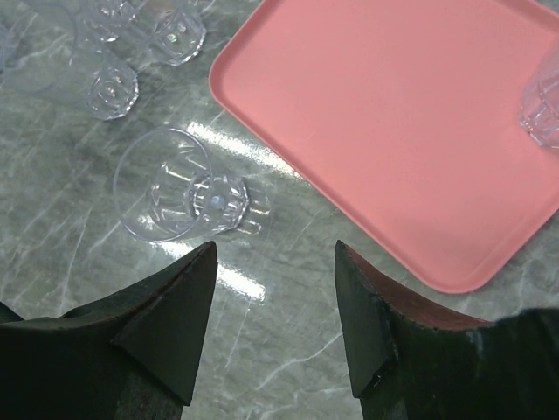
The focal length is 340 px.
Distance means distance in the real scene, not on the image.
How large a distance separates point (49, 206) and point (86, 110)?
0.403 feet

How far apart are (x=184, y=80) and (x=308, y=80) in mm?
133

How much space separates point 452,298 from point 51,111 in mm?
468

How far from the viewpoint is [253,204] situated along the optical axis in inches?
12.66

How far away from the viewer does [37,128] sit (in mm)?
405

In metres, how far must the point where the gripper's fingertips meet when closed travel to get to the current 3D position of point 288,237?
0.160

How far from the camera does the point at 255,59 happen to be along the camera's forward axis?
1.096ft

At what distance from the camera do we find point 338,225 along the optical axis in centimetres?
29.9

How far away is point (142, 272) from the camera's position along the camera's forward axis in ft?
1.134

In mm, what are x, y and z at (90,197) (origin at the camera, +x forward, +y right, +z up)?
(373, -214, 12)

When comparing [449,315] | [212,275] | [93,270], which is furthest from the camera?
[93,270]

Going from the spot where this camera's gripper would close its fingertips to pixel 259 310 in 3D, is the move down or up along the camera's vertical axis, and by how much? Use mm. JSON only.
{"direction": "down", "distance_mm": 73}

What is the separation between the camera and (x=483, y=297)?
0.864ft

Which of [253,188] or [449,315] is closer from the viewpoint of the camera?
[449,315]

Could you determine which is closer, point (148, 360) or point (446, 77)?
point (148, 360)

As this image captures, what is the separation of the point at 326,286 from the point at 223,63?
23.5 cm

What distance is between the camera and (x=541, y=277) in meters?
0.255

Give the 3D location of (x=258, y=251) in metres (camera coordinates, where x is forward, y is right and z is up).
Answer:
(0.315, -0.025, -0.040)

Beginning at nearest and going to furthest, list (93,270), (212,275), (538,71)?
1. (212,275)
2. (538,71)
3. (93,270)

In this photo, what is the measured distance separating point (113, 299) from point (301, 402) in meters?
0.257

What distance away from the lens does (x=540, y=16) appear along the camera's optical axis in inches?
10.51

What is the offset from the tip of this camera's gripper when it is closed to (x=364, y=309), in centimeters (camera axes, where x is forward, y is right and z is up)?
(-6.2, 2.5, -0.7)

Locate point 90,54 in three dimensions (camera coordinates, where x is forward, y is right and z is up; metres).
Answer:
(0.323, -0.186, 0.145)

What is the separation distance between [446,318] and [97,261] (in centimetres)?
37.5

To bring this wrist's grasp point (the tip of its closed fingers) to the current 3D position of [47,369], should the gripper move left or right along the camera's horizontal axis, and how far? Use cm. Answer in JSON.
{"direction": "left", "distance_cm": 3.0}

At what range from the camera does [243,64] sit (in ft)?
1.105
